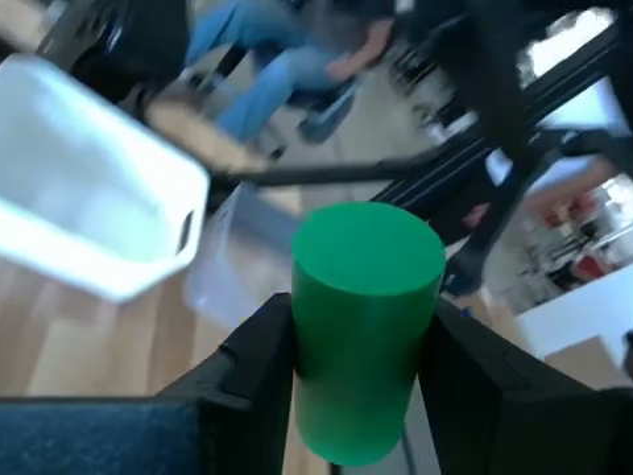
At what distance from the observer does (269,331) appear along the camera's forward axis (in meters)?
0.082

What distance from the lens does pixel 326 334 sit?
84mm

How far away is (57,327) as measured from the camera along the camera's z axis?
1.126ft

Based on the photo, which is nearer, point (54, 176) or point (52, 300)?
point (52, 300)

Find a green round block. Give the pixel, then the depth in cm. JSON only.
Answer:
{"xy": [361, 329], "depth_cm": 8.0}

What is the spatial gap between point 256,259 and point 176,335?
0.181 m

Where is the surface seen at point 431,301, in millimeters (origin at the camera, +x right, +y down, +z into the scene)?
(22, 12, 82)

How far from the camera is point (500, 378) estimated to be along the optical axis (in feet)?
0.212

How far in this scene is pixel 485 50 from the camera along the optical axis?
0.600ft

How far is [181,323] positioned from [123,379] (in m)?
0.086

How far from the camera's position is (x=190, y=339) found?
0.432m

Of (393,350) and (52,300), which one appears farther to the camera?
(52,300)

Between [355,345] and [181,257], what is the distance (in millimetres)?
321

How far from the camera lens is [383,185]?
1.861 feet

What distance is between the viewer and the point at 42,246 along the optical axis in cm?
33.5

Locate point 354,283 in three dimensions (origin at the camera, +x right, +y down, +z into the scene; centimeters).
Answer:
(0.7, 0.8, 7.8)

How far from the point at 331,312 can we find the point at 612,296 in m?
3.666

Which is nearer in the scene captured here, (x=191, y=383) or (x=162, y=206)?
(x=191, y=383)
